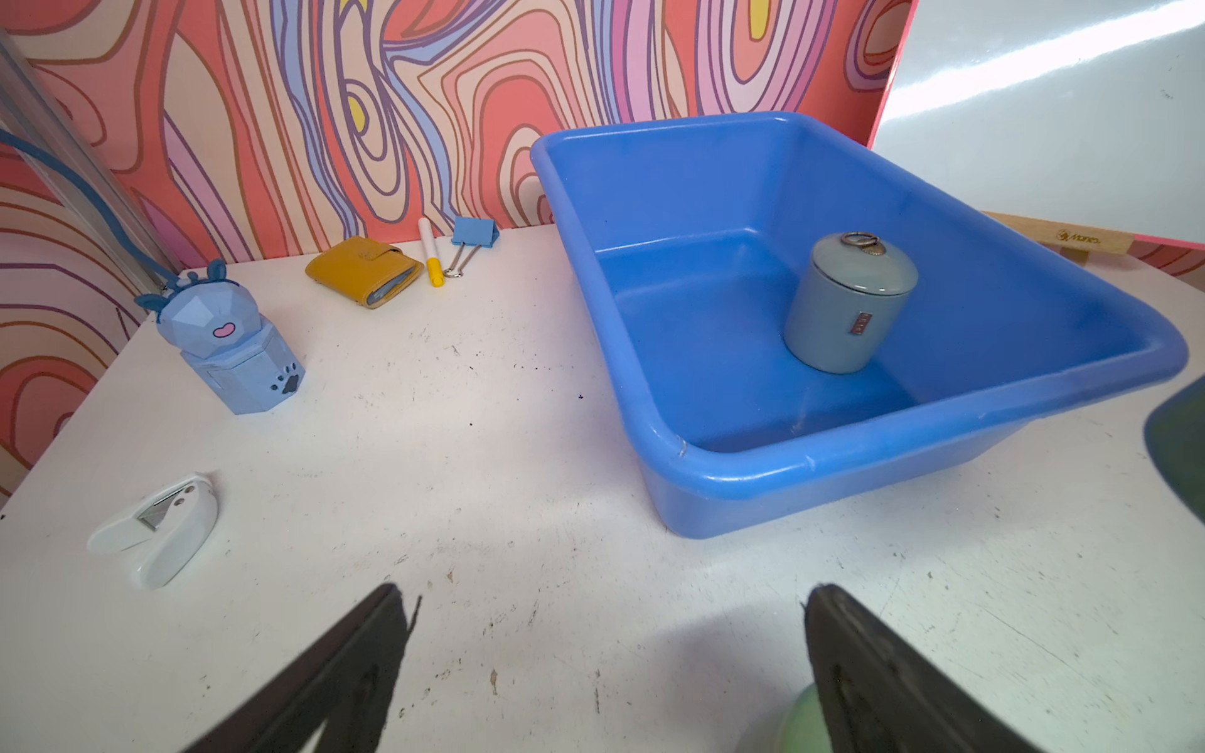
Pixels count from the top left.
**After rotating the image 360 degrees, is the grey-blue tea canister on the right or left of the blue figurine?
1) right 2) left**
1

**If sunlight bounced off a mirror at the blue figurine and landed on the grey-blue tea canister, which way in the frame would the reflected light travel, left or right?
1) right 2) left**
1

